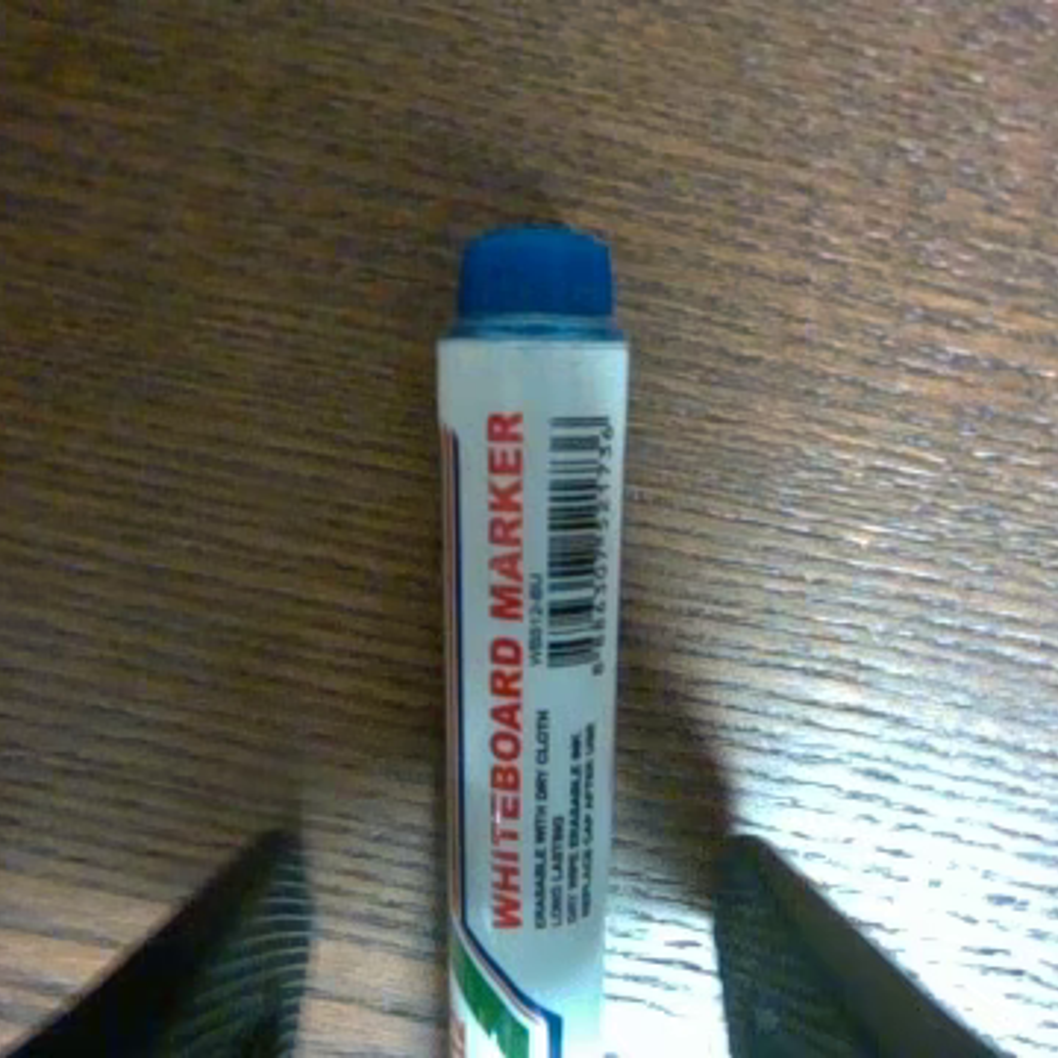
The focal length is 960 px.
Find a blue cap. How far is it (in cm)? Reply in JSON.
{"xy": [533, 274], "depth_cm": 7.4}
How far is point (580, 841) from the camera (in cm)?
8.3
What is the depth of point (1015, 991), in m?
0.102
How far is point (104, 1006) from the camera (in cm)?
6.1
